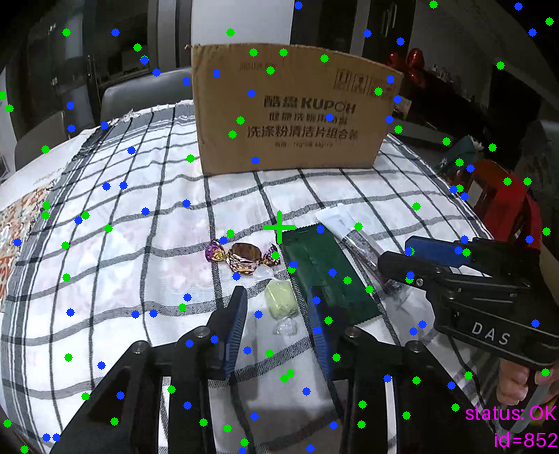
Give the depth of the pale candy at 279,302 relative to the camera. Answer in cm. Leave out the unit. 13.7
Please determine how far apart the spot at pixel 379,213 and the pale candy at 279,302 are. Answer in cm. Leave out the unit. 15.6
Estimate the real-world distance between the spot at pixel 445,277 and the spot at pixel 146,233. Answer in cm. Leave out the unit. 22.9
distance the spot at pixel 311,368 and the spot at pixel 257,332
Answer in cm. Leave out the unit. 4.4
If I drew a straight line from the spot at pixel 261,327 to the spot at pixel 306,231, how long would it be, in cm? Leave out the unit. 8.4
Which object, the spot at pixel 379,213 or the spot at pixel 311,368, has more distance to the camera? spot at pixel 379,213
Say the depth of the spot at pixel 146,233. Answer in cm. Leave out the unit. 17.5
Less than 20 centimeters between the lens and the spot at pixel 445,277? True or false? true
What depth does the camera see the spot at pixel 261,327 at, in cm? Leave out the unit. 13.4
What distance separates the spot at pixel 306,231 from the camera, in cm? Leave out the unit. 17.5
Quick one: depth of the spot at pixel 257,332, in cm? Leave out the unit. 13.2
